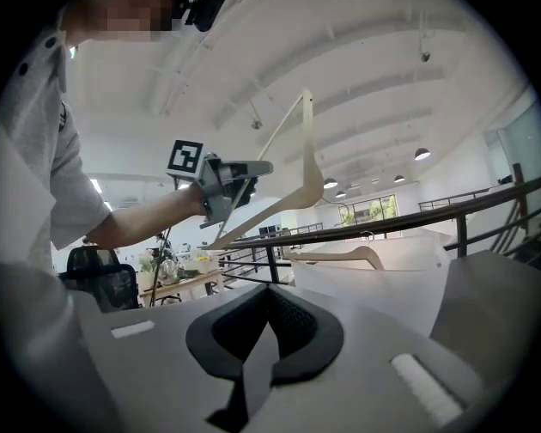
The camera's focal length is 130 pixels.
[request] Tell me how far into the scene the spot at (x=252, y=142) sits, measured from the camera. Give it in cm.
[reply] roughly 361.4 cm
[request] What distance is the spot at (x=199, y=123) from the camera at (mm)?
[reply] roughly 2316 mm
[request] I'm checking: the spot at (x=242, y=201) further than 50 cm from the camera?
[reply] no
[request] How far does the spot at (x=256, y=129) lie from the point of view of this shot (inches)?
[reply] roughly 83.5 in
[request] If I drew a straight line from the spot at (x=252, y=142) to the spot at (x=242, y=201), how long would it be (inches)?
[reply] roughly 158.9 in
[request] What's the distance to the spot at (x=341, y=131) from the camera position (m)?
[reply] roughly 3.415 m
